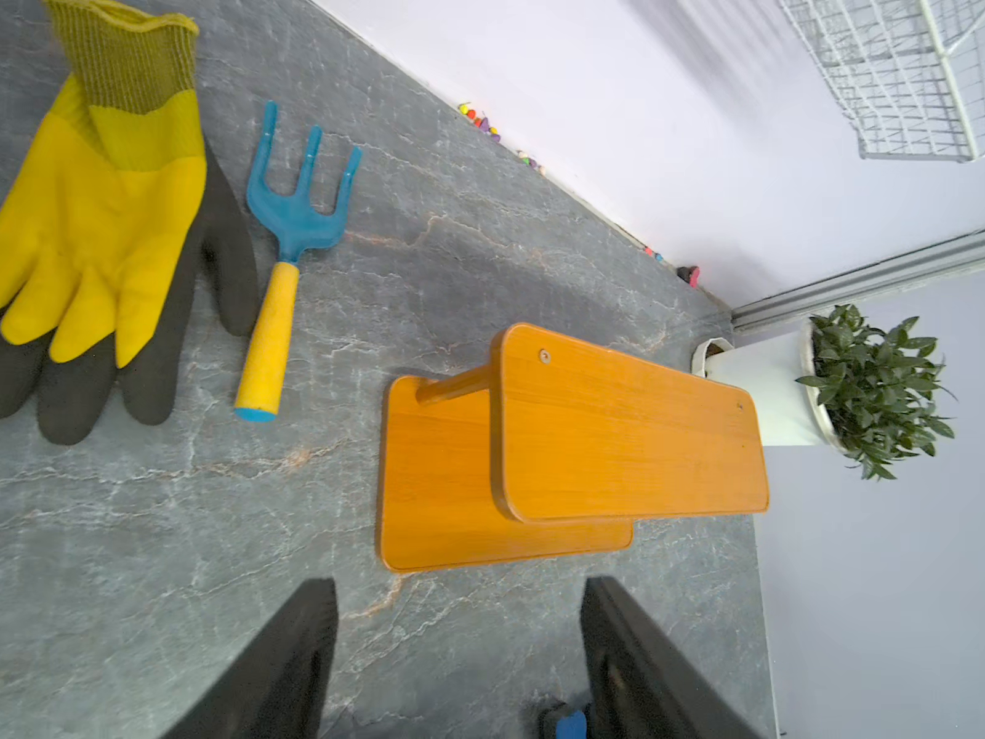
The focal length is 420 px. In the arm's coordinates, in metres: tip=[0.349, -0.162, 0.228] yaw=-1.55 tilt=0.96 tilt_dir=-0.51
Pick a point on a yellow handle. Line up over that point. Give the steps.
Yellow handle: pixel (260, 388)
Spot straight below the gripper: (256, 543)
Error right in the picture ≈ -0.013 m
Error up in the picture ≈ 0.084 m
Picture right, in the arm's axes = (cos(yaw), sin(yaw)) = (cos(-1.55), sin(-1.55)) = (0.021, -1.000)
Picture up, in the arm's axes = (-sin(yaw), cos(yaw)) = (1.000, 0.021)
Move = error right × picture right + error up × picture up = -0.013 × (0.021, -1.000) + 0.084 × (1.000, 0.021) = (0.084, 0.015) m
Target = tip + move = (0.349, -0.162) + (0.084, 0.015) = (0.433, -0.147) m
Length of the move = √(0.084² + 0.015²) = 0.085 m
Lined up before the move (within 0.02 m)? 0.085 ≥ 0.02, so no
